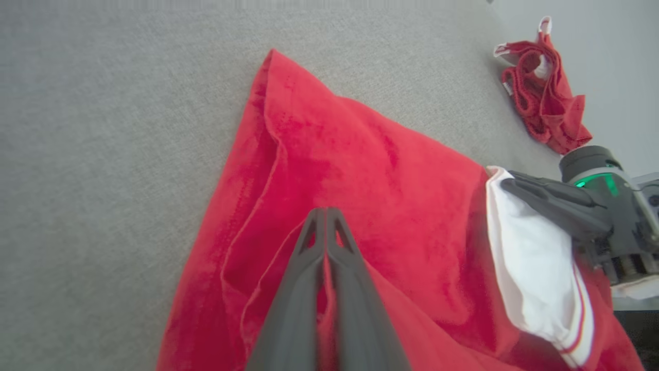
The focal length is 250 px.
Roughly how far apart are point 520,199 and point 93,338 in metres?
0.240

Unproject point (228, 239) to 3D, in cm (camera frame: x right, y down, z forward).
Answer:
(-4.1, 1.7, 10.5)

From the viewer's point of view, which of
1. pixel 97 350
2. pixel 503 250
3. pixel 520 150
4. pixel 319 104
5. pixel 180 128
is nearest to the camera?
pixel 97 350

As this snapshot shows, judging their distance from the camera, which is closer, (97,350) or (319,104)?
(97,350)

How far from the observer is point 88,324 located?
7.6 cm

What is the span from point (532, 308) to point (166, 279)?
0.651 feet

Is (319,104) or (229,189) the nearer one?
(229,189)

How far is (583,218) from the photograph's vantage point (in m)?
0.166

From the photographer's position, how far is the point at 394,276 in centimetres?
13.7

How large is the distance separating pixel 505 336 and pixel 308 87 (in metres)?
0.191

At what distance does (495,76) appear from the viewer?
314mm

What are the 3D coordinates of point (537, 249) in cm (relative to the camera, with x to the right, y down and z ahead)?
(14.3, 3.5, 16.9)

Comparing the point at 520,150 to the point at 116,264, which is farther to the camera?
the point at 520,150

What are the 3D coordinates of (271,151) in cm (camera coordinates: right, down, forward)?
(-2.8, -2.3, 12.5)

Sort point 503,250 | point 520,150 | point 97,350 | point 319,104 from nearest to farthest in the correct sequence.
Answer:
point 97,350
point 319,104
point 503,250
point 520,150

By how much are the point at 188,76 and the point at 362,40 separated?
0.443 feet

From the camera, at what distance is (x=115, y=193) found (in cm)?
9.0

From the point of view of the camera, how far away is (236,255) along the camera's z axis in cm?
10.4

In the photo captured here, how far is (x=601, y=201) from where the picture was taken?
6.98 inches

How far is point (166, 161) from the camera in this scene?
0.332 feet

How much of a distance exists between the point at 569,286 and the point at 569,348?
1.57 inches

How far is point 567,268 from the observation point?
0.565 feet

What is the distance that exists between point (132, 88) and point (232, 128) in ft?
0.139
